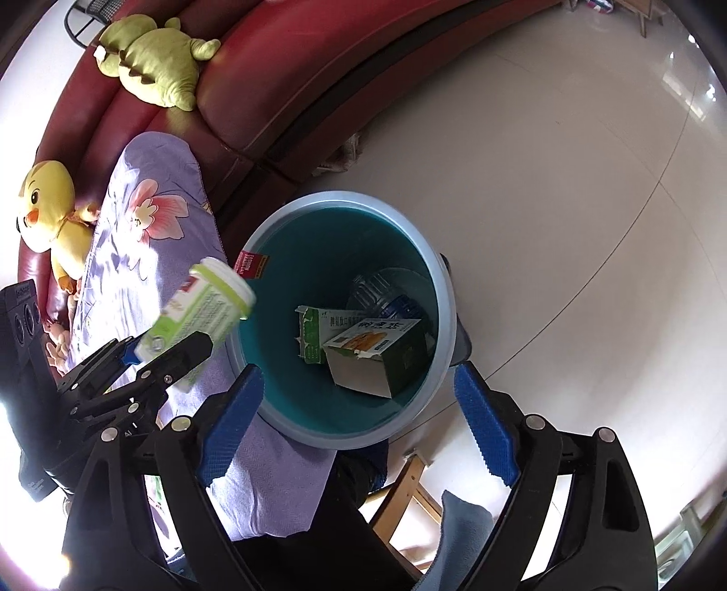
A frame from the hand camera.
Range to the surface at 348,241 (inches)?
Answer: 13.1 in.
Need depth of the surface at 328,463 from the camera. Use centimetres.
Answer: 24.2 cm.
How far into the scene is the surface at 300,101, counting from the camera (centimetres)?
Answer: 43.5 cm.
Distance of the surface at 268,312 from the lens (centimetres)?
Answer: 32.9 cm.
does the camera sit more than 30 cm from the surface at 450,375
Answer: Yes.
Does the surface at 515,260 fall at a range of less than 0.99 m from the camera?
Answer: Yes.
